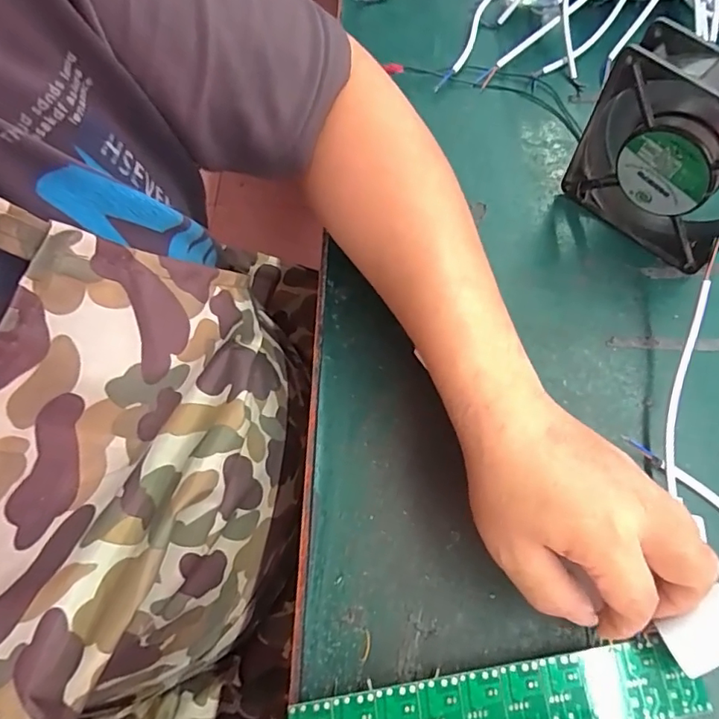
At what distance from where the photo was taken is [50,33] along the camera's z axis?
7.35 inches

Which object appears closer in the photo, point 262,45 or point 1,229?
point 1,229

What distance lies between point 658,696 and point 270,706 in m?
0.28

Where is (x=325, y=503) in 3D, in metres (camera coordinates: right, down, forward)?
(-0.017, 0.084, 0.303)

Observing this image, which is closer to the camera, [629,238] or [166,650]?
[166,650]

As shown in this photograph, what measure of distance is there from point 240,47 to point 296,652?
11.73 inches

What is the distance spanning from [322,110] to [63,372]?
0.601ft

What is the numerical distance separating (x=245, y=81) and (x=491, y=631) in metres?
0.31

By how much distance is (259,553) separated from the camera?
0.35 meters

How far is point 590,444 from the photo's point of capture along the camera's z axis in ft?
0.79

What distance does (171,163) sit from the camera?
0.869ft

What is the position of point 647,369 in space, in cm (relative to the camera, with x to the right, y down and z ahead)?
(19.6, 0.7, 32.2)

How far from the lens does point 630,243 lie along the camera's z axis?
0.36 meters

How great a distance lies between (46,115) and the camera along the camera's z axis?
7.59 inches

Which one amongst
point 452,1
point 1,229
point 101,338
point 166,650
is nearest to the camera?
point 1,229

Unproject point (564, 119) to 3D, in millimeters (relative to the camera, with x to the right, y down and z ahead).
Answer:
(177, -205, 414)

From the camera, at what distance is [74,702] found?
254 mm

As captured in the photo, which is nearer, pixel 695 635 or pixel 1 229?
pixel 1 229

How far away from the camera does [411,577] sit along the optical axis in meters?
0.28

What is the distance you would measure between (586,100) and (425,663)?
17.78 inches

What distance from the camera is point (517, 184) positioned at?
39.0cm

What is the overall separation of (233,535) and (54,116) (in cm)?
23.9

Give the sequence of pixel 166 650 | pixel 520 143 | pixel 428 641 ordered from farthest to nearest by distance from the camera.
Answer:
pixel 520 143
pixel 166 650
pixel 428 641
